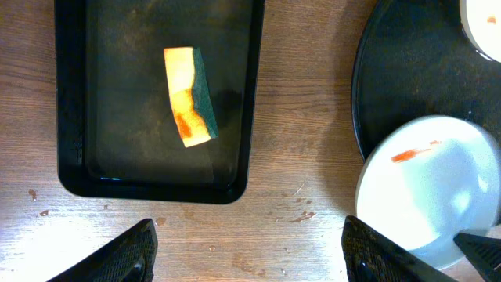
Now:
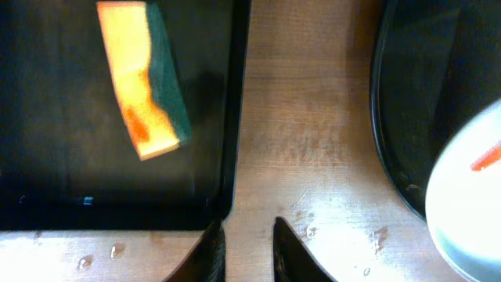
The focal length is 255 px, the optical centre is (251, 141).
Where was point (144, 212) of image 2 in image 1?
[181, 192]
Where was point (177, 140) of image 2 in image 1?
[209, 137]
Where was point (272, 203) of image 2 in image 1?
[278, 191]
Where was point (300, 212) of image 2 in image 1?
[300, 199]
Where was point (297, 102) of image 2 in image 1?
[296, 112]
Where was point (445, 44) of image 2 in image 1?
[412, 68]
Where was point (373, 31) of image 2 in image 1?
[354, 60]
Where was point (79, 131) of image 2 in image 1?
[139, 132]
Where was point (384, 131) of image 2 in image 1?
[366, 136]
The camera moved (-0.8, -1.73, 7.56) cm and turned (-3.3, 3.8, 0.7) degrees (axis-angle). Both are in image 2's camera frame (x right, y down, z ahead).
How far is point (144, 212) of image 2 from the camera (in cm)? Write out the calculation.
Same point in image 1: (181, 192)
Lens distortion: small
Corrected for the turn = (181, 192) rotated by (3.3, -3.8, -0.7) degrees = (164, 179)
Shift in y = 179 − 212 = -33 px
Pixels from centre = 179 − 141 = 38 px
Depth = (focal length × move down − pixels from centre × move ahead) ÷ shift = (255 × (-1.73) − 38 × 7.56) ÷ (-33) = (-441.15 − 287.28) ÷ (-33) = -728.43 ÷ (-33) = 22.1 cm
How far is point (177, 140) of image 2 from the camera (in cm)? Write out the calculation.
Same point in image 1: (209, 137)
Lens distortion: small
Corrected for the turn = (209, 137) rotated by (3.3, -3.8, -0.7) degrees = (191, 123)
Shift in y = 123 − 140 = -17 px
Pixels from centre = 123 − 141 = -18 px
Depth = (focal length × move down − pixels from centre × move ahead) ÷ shift = (255 × (-1.73) − (-18) × 7.56) ÷ (-17) = (-441.15 − (-136.08)) ÷ (-17) = -305.07 ÷ (-17) = 17.9 cm
